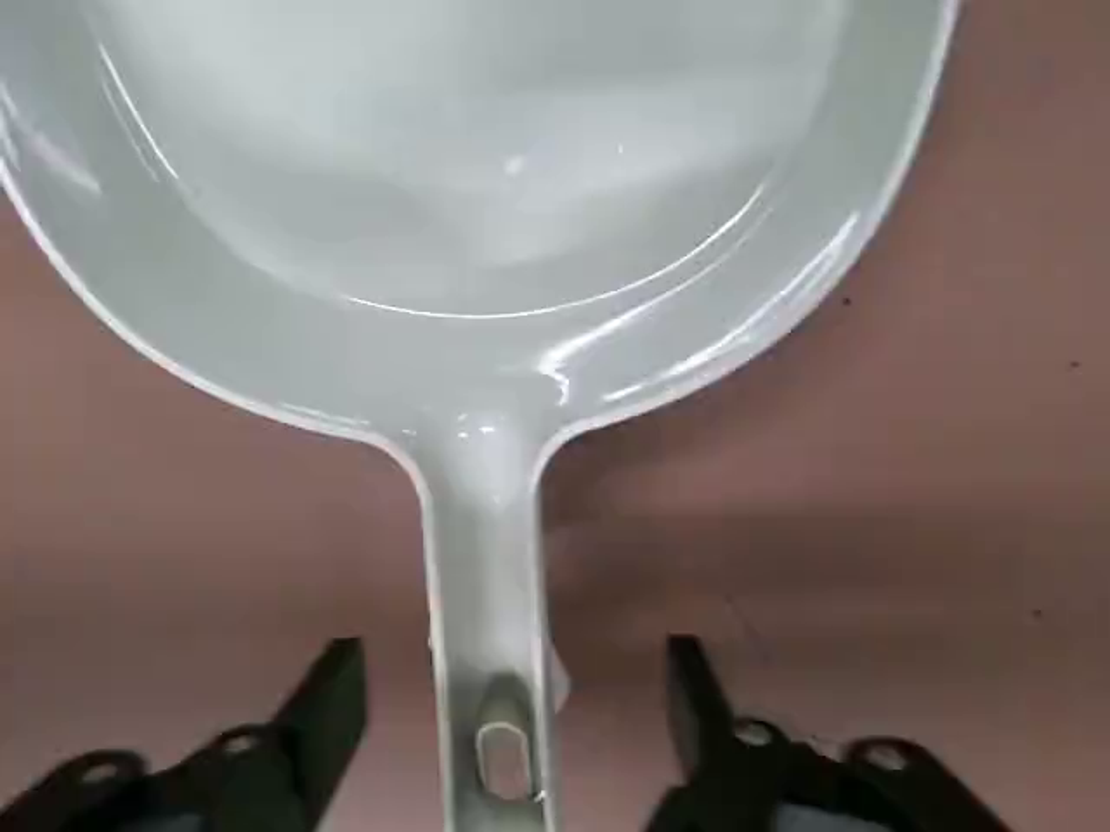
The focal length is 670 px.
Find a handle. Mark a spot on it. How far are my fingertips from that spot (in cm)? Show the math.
Where the fingertips would meet: pixel (520, 654), depth ≈ 15.6 cm
Handle: pixel (476, 472), depth ≈ 16.0 cm
Ahead = object depth - fingertip depth = 16.0 - 15.6 = 0.4 cm
Right of the fingertips ≈ -1.1 cm
Down from the fingertips ≈ -4.2 cm
Straight-line distance = sqrt(ahead^2 + right^2 + down^2) = sqrt(0.4^2 + (-1.1)^2 + (-4.2)^2) = 4.4 cm
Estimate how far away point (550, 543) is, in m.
0.250
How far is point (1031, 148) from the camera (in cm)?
19.7
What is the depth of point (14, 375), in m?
0.225
